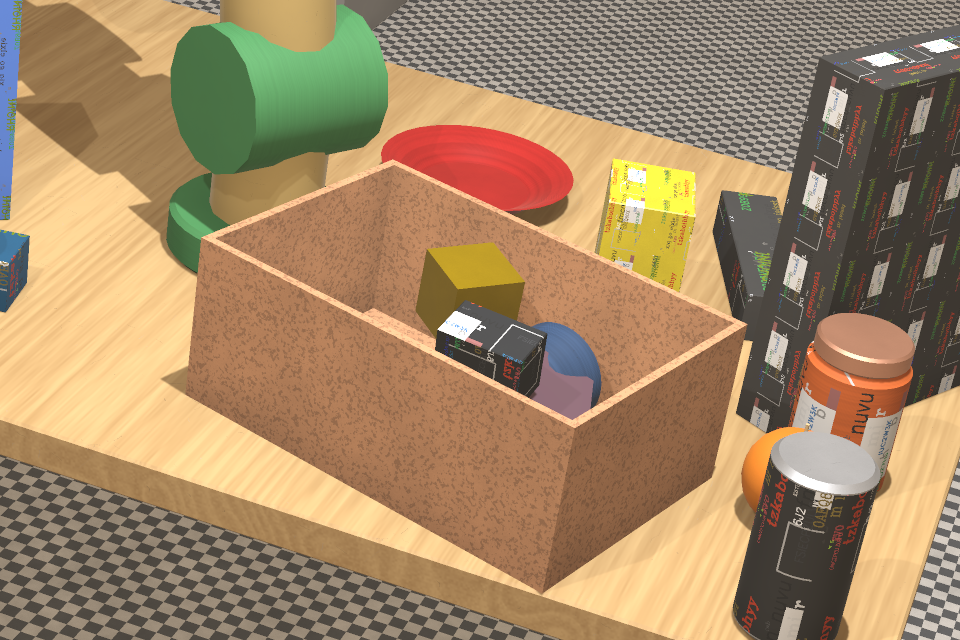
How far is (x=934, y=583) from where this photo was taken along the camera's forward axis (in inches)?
108.14

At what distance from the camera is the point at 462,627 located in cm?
253.0

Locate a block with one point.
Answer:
(468, 282)

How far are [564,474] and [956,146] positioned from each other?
39.8 cm

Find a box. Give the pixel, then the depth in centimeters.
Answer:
[494, 346], 146.1 centimeters

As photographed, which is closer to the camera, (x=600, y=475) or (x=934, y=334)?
(x=600, y=475)

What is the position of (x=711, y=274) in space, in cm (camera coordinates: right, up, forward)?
(18.4, 3.6, 183.8)

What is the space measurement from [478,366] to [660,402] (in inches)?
4.65

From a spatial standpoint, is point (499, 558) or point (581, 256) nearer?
point (499, 558)

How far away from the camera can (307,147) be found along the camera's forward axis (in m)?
1.675

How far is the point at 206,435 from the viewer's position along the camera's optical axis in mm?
1520

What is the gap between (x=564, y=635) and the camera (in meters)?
1.426

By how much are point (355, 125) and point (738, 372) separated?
1.099ft

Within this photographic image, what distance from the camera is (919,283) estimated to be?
1.625 m

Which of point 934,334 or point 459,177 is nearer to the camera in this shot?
point 934,334

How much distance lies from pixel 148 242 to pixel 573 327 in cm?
35.5

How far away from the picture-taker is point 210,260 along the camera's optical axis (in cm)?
150.5

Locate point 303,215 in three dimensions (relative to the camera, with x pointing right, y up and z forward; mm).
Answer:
(-120, 71, 1577)

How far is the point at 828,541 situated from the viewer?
53.58 inches
